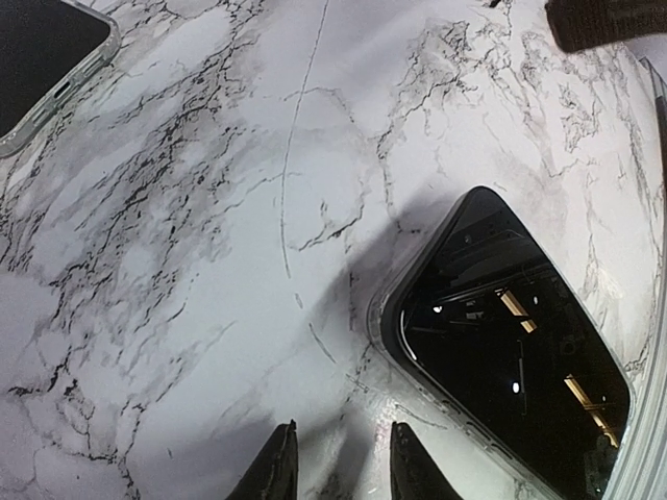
Can you tell how much farther the camera is from point (271, 19) than from point (94, 145), in inches? Reply in plain English.
The gap is 1.4 in.
how far past point (579, 30) is point (92, 273), depth-wise
Report lengths in inches. Reply in plain English.
Roughly 1.2 in.
Which object, point (526, 297) or point (542, 45), has more distance to the camera? Reply in plain English.
Point (542, 45) is farther.
Depth of point (507, 255) from the viewer, in inches? Reply in plain English.
Roughly 4.2 in.
Compute the norm of the vector from point (92, 273) to point (542, 45). Report lengths in inches. Reply in plain English.
Roughly 11.9 in.
